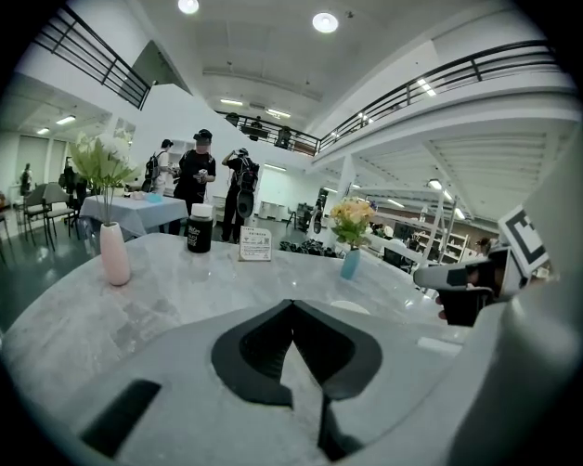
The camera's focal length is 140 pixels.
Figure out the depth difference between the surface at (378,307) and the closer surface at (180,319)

Roughly 0.17 metres.

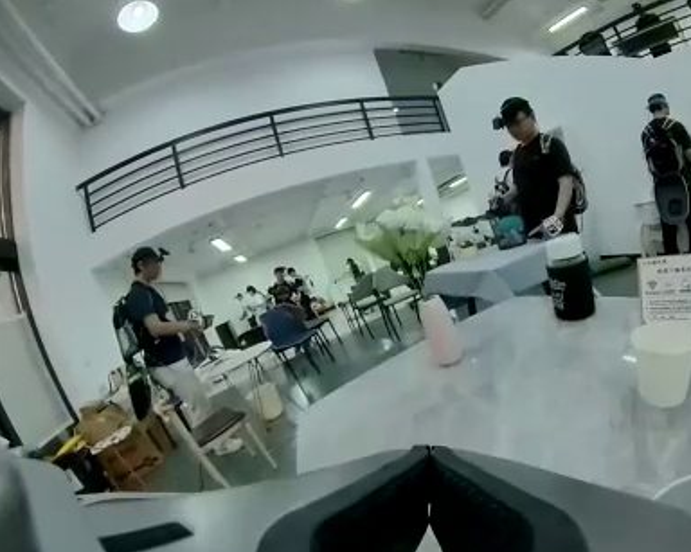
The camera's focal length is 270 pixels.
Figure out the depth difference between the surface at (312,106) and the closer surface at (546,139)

Roughly 2.82 metres.

